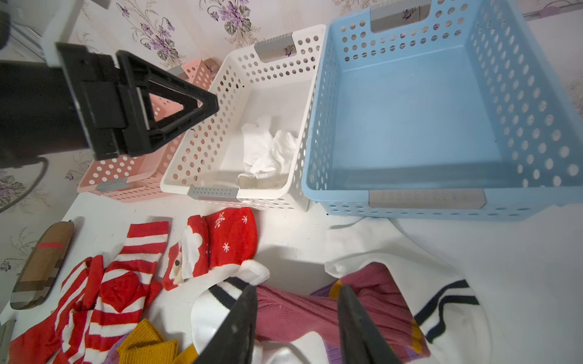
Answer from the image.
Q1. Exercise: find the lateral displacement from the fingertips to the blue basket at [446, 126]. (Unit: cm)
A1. The left-right offset of the blue basket at [446, 126] with respect to the end effector is 19.8 centimeters right.

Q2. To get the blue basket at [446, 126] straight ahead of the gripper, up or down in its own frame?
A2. In the tool frame, the vertical direction toward the blue basket at [446, 126] is up.

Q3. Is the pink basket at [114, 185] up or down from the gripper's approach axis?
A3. In gripper coordinates, pointing straight at the pink basket at [114, 185] requires the gripper to move down.

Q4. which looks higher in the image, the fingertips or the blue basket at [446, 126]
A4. In the image, the blue basket at [446, 126] appears higher than the fingertips.

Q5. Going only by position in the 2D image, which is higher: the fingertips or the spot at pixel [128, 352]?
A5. In the 2D image, the fingertips appear higher than the spot at pixel [128, 352].

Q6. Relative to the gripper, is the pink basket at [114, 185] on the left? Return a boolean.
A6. True

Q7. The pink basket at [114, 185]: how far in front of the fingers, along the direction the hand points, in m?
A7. To be level with the pink basket at [114, 185], the gripper must still advance 0.238 meters.

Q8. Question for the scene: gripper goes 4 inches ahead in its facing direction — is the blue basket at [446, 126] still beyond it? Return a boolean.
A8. True

